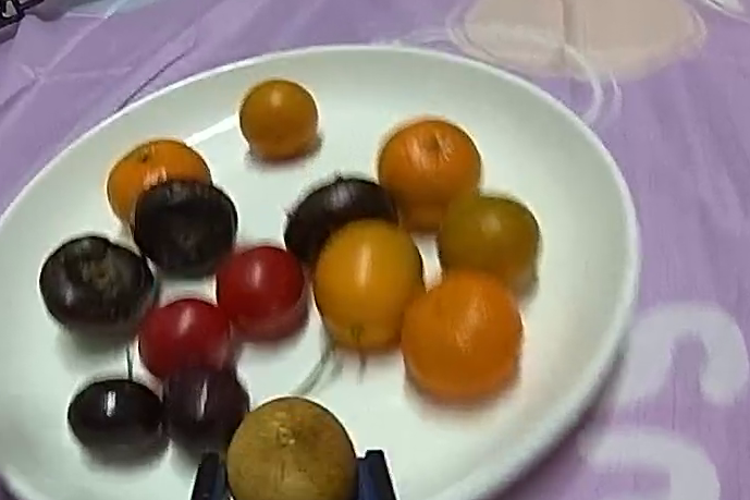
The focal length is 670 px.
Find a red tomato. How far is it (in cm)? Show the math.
Pixel: (260, 283)
Edge pixels: (261, 245), (261, 339)
Apparent size = 339 - 245 = 94 px
True size ≈ 3.2 cm
Distance = focal length * true size / apparent size = 670 * 3.2 / 94 = 22.8 cm
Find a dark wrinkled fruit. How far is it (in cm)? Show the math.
Pixel: (182, 224)
Edge pixels: (132, 228), (236, 228)
Apparent size = 236 - 132 = 104 px
True size ≈ 4.0 cm
Distance = focal length * true size / apparent size = 670 * 4.0 / 104 = 25.8 cm
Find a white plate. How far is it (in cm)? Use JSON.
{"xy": [19, 366], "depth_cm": 24.0}
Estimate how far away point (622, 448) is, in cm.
18.4
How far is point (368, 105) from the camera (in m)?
0.312
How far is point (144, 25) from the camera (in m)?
0.498
